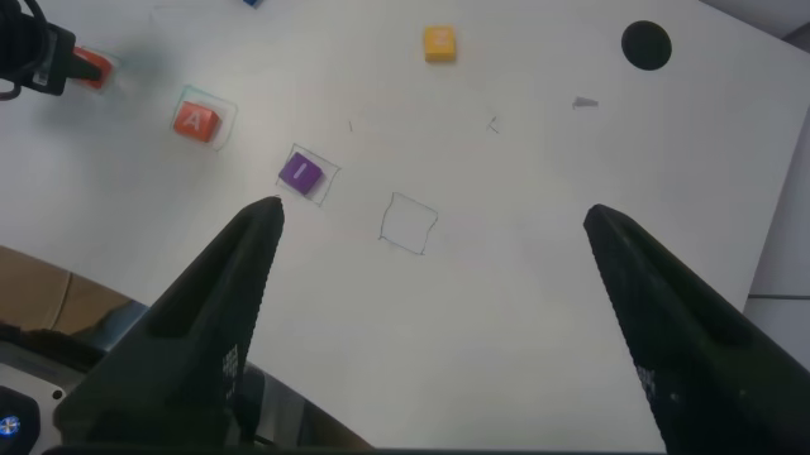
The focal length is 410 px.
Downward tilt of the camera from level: 81°
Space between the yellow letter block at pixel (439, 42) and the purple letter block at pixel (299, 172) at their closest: 161 mm
